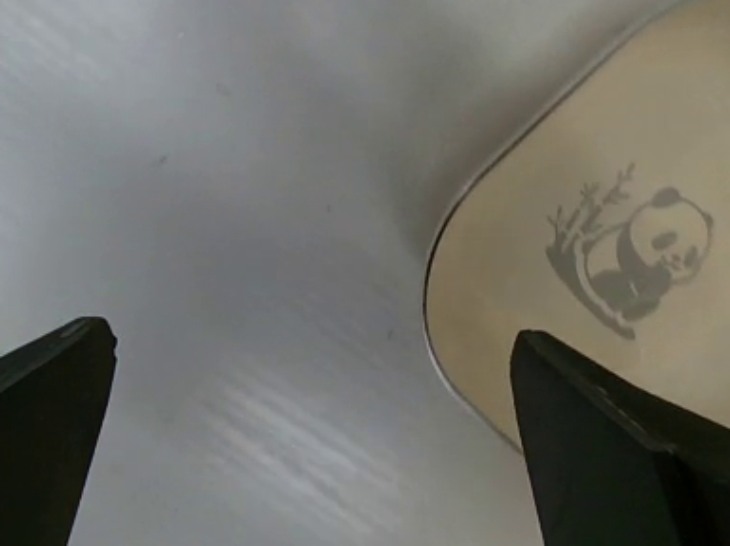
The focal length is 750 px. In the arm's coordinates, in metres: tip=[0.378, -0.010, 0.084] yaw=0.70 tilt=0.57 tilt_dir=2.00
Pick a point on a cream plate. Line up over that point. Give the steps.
Cream plate: pixel (719, 217)
Spot straight below the gripper: (274, 226)
Offset right in the picture ≈ 0.146 m
Offset up in the picture ≈ -0.001 m
Picture right, in the arm's axes = (cos(yaw), sin(yaw)) = (cos(0.70), sin(0.70)) = (0.765, 0.644)
Picture up, in the arm's axes = (-sin(yaw), cos(yaw)) = (-0.644, 0.765)
Move = offset right · picture right + offset up · picture up = 0.146 · (0.765, 0.644) + (-0.001) · (-0.644, 0.765) = (0.112, 0.093) m
New position = tip + move = (0.378, -0.010) + (0.112, 0.093) = (0.490, 0.083) m
Distance to move = √(0.112² + 0.093²) = 0.146 m
Lined up already (within 0.02 m)? 0.146 ≥ 0.02, so no
